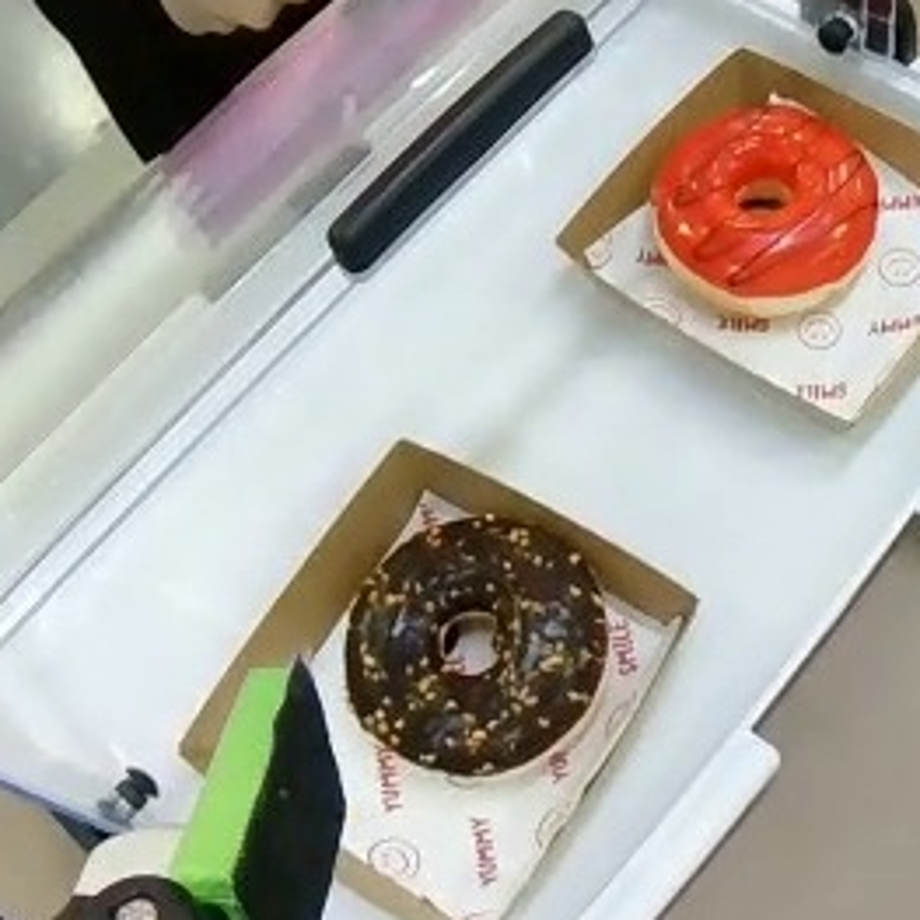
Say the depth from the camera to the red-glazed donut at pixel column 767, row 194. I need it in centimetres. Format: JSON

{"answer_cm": 52.8}

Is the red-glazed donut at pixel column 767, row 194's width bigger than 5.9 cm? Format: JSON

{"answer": true}

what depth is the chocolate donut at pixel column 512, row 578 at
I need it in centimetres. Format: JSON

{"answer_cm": 42.0}

